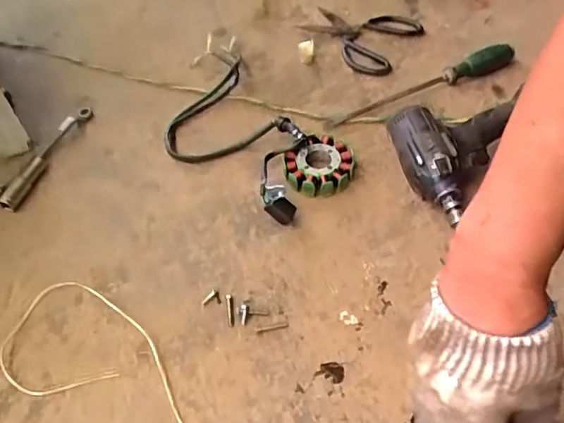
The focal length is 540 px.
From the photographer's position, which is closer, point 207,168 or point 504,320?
point 504,320

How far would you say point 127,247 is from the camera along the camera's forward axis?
62.1 cm

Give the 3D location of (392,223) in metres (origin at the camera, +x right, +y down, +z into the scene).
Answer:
(0.127, 0.013, 0.623)

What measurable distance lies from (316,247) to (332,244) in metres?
0.020

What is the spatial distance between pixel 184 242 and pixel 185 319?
9.9 centimetres

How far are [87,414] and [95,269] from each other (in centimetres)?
16.0

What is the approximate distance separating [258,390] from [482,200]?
0.282 metres

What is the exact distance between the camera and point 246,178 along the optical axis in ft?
2.235

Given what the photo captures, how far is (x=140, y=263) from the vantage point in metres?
0.607

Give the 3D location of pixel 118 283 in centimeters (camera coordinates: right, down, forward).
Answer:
(-18.0, 7.9, 59.5)

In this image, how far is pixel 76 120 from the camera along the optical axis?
0.759m

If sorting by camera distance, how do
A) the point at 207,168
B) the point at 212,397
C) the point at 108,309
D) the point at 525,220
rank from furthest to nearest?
the point at 207,168 → the point at 108,309 → the point at 212,397 → the point at 525,220

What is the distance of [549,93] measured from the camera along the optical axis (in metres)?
0.341

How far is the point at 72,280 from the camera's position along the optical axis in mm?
593

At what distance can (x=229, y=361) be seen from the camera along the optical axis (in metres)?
0.527

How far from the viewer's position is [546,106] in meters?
0.341

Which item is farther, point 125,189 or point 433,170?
point 125,189

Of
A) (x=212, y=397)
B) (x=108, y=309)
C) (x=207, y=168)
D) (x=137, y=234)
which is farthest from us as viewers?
(x=207, y=168)

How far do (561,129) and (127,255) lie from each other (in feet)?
1.501

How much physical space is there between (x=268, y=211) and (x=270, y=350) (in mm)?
164

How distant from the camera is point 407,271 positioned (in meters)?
0.591

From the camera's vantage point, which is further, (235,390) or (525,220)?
(235,390)

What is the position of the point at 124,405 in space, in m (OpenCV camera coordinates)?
(-0.145, 0.178, 0.501)
